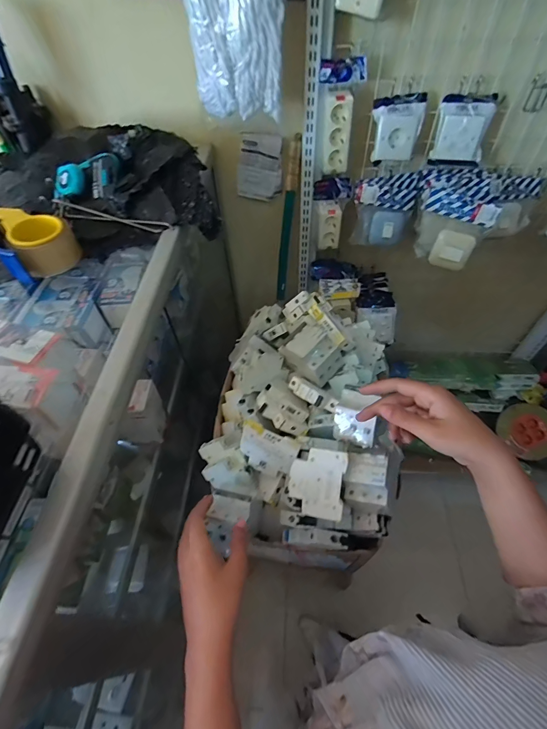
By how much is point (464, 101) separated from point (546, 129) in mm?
236

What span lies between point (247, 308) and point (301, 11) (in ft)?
2.555

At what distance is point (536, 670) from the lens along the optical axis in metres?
0.230

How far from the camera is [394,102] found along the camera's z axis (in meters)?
0.771

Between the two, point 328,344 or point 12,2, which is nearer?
point 328,344

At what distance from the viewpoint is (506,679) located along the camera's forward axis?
23.3 cm

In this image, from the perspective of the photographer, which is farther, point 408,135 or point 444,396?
point 408,135

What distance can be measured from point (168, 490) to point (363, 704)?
78.1cm

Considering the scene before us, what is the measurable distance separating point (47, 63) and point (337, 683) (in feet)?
4.066

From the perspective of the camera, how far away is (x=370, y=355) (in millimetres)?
561

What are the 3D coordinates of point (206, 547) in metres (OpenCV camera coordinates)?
(-0.068, 0.184, 0.352)

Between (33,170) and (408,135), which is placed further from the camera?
(408,135)

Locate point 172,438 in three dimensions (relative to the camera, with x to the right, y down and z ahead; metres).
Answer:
(-0.291, 0.214, 1.004)

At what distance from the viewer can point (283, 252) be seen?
1.086 m

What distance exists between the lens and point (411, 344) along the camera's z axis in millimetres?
1541

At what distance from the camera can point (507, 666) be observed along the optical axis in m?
0.239

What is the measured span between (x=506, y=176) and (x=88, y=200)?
0.988m

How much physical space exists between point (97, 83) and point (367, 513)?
3.553 feet

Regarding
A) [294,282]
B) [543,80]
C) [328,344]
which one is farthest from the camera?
[294,282]

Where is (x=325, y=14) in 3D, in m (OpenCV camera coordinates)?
(0.099, -0.665, 0.665)

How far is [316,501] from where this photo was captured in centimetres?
42.3

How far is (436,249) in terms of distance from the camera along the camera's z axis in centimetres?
80.7

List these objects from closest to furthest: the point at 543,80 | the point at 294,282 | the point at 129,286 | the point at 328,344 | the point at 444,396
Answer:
the point at 444,396 < the point at 328,344 < the point at 129,286 < the point at 543,80 < the point at 294,282
